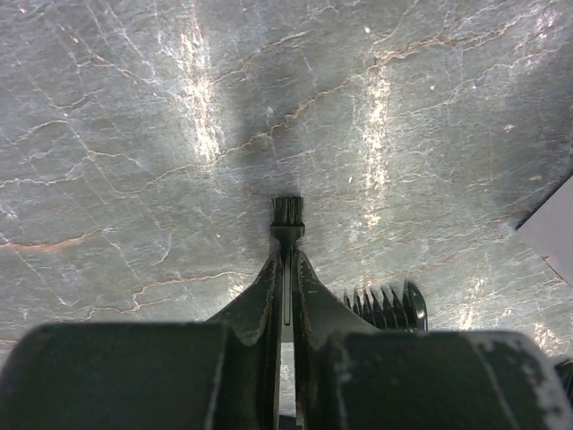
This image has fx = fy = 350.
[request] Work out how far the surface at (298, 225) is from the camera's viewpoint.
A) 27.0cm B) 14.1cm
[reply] B
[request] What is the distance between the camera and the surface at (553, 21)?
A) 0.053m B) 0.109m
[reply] B
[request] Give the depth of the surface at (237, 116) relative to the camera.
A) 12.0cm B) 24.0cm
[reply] A
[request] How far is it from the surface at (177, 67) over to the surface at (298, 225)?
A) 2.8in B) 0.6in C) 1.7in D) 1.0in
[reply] A
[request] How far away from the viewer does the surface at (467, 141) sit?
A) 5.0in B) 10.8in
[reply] A
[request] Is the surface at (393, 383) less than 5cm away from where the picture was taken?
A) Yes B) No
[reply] A
